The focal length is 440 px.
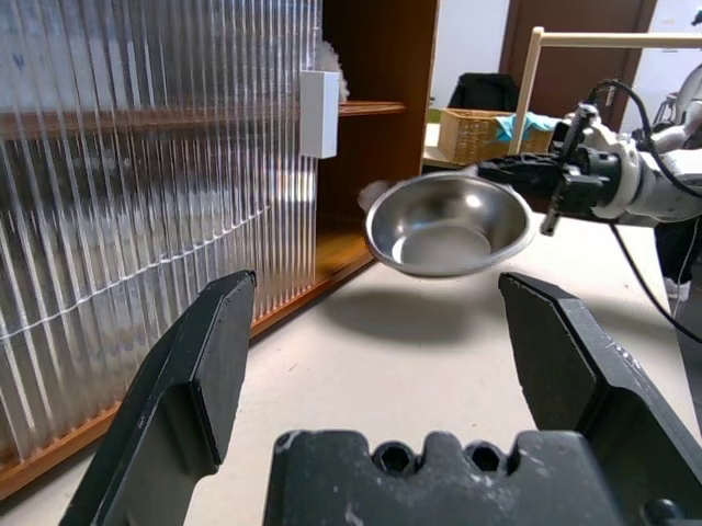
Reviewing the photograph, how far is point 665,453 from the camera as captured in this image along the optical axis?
0.06m

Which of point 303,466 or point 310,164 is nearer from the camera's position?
point 303,466

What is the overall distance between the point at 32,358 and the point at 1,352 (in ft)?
0.04

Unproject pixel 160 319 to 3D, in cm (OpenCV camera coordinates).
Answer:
(-11.0, 3.2, 24.8)

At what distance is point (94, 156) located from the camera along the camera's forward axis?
0.20m

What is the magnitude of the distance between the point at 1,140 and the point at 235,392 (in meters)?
0.15

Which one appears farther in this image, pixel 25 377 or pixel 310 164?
pixel 310 164

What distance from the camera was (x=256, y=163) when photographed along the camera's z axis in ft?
0.93

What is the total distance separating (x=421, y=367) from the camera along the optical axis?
31.3 centimetres

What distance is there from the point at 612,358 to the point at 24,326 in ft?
0.72

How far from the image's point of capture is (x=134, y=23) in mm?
197

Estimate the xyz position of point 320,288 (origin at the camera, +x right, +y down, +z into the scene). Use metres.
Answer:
(-0.027, 0.022, 0.386)

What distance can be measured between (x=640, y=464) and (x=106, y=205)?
0.726 ft

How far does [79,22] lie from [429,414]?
26.9 cm

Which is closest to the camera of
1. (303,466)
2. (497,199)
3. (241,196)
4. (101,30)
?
(303,466)

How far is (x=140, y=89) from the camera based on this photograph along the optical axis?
0.21 metres

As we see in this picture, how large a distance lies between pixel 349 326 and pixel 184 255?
0.15 metres

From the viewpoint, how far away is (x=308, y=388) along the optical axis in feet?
0.93

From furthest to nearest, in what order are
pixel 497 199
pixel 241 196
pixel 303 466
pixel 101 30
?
pixel 497 199 → pixel 241 196 → pixel 101 30 → pixel 303 466

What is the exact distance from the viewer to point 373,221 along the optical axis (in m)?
0.40

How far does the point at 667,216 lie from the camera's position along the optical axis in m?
0.39

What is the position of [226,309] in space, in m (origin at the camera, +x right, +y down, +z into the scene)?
(-0.025, 0.009, 0.087)
